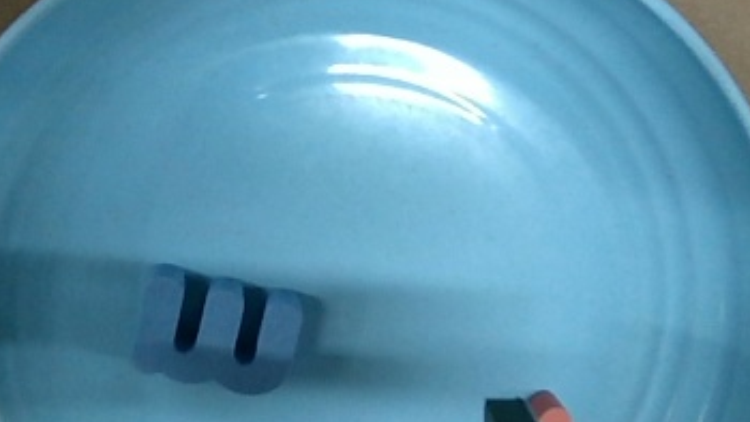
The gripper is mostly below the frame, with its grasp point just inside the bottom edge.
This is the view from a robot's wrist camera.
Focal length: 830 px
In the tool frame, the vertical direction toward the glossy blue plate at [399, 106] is up.
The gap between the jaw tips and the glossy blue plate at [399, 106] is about 0.075 m.
